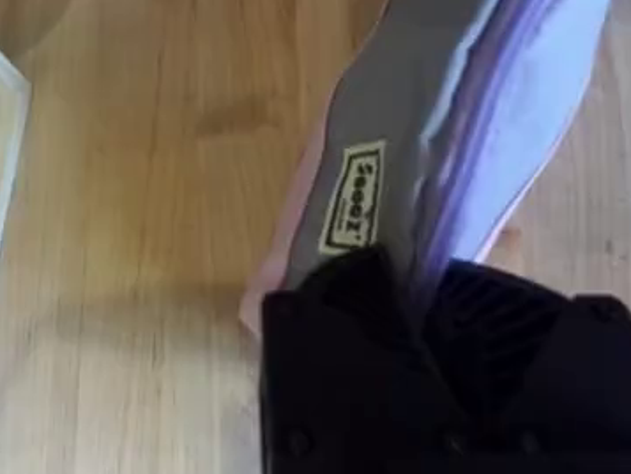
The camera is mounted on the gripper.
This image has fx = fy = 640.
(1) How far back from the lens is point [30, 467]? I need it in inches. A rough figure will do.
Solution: It's 10 inches away.
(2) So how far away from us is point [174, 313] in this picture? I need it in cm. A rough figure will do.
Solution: Estimated at 27 centimeters.
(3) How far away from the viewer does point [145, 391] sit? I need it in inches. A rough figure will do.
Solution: 10 inches from the camera.
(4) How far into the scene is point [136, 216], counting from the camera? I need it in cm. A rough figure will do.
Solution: That's 27 centimeters.
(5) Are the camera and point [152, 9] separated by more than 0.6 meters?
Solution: No.
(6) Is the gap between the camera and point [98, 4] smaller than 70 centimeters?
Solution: Yes.
